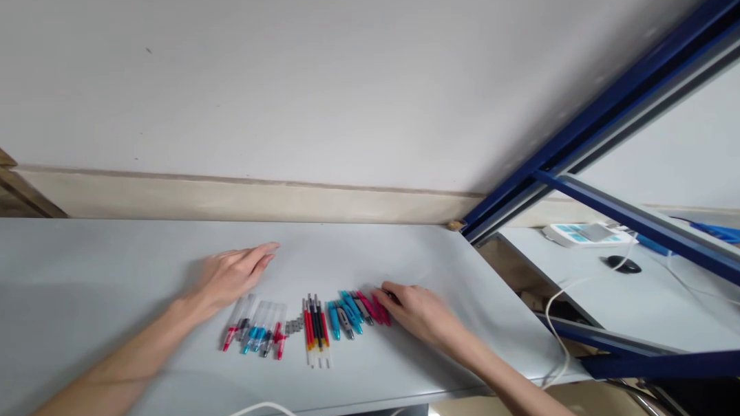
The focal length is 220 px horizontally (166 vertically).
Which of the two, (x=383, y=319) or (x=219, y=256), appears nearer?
(x=219, y=256)

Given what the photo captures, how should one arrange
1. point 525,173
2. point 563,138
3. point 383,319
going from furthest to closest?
point 525,173
point 563,138
point 383,319

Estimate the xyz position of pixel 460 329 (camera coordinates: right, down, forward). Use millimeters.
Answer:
(109, 203, 292)

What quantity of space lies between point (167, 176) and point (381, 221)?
478mm

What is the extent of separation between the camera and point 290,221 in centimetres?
49.5

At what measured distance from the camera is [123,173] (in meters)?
0.33

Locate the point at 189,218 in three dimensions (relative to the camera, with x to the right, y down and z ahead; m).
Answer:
(-0.413, 0.030, 0.431)

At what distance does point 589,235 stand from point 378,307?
0.66 meters

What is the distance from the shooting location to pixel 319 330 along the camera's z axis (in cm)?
29.9

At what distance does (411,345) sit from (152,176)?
0.59m

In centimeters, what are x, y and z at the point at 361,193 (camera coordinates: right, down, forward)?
(-2.2, -4.2, 47.2)

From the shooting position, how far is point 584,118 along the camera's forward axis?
0.43 meters

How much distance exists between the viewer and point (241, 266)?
0.851 ft

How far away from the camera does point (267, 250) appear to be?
29.0 centimetres

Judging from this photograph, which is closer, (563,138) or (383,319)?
(383,319)

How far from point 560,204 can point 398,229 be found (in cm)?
55.1

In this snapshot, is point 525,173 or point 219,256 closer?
point 219,256

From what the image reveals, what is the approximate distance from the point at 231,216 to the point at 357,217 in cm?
29.4

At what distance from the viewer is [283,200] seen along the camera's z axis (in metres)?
0.44

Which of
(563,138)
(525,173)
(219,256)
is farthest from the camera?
(525,173)

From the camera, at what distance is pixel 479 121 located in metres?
0.44

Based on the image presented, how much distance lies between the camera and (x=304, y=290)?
13.60 inches

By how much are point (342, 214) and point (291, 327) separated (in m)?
0.30
